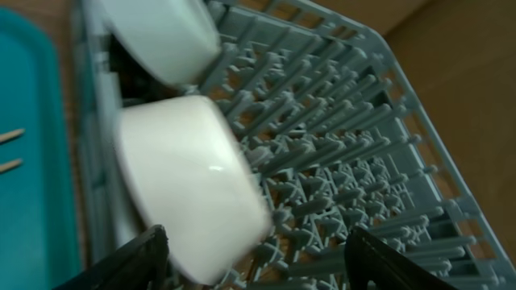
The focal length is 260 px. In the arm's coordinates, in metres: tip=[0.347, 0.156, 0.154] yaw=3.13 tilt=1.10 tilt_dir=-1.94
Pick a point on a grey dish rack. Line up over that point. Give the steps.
Grey dish rack: at (305, 83)
Where the gripper would land: (201, 256)
Error right in the picture ≈ 0.181 m
Error up in the picture ≈ 0.287 m
Picture right, in the arm's axes = (cos(yaw), sin(yaw)) = (cos(3.13), sin(3.13)) = (-1.000, 0.012)
Picture up, in the arm's axes = (-sin(yaw), cos(yaw)) = (-0.012, -1.000)
Move = error right × picture right + error up × picture up = 0.181 × (-1.000, 0.012) + 0.287 × (-0.012, -1.000) = (-0.184, -0.285) m
New position = tip + move = (0.347, 0.156) + (-0.184, -0.285) = (0.163, -0.129) m
Distance to move = √((-0.184)² + (-0.285)²) = 0.339 m
Lined up before the move (within 0.02 m)? 0.339 ≥ 0.02, so no
